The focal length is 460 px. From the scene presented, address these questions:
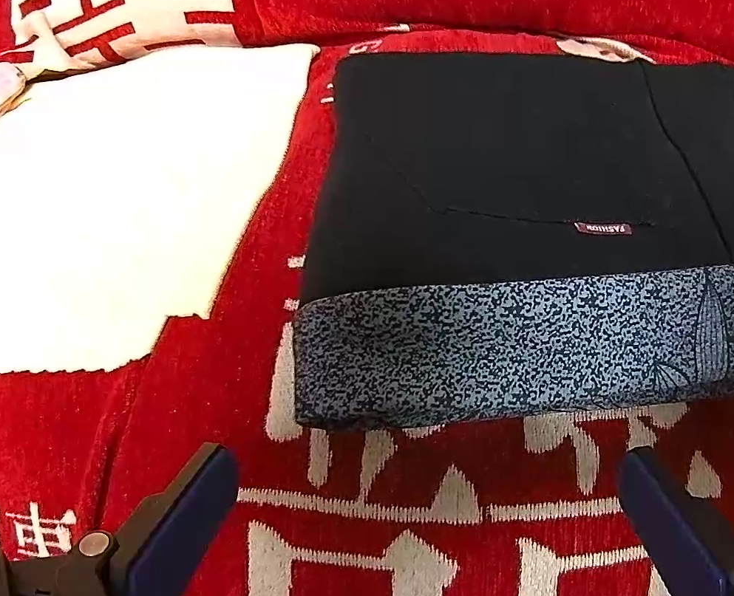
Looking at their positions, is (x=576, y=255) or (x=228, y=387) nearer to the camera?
(x=576, y=255)

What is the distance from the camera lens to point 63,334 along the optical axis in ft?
0.803

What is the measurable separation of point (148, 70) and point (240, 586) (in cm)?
47.5

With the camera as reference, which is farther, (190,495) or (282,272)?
(282,272)

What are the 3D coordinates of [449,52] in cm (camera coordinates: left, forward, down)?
(-4.2, 22.4, -13.6)

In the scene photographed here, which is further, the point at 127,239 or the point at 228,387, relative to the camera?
the point at 127,239

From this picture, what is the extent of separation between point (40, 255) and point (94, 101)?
204 millimetres

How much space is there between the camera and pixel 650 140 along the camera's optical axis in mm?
170

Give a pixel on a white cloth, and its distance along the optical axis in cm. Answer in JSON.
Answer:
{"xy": [52, 233], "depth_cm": 28.8}

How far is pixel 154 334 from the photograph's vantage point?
23.4cm

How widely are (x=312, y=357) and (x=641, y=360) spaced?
11.1 cm

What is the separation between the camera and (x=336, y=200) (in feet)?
0.599

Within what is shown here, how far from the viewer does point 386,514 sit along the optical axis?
0.546 ft

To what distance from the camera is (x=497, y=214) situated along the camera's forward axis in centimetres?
16.1

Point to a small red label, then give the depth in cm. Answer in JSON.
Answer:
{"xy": [603, 230], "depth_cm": 15.1}

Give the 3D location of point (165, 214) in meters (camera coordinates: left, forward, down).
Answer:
(0.135, 0.281, -0.055)

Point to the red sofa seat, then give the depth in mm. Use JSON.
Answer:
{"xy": [392, 558], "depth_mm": 158}

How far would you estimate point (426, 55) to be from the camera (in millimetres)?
227

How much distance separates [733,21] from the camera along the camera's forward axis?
286 millimetres

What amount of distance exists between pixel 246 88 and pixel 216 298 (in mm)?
227
